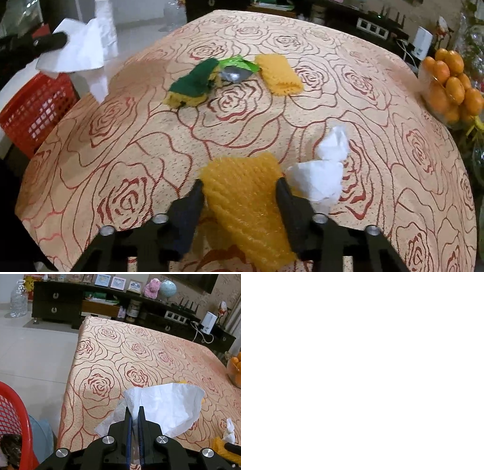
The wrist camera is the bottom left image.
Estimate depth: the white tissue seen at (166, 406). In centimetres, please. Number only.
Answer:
14.4
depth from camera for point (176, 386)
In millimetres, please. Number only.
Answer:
153
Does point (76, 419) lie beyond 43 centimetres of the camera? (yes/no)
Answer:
No.
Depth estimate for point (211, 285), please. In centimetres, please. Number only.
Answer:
138.5
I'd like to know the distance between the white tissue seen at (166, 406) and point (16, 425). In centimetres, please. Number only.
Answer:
21.8
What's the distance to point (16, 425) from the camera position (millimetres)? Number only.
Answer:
176
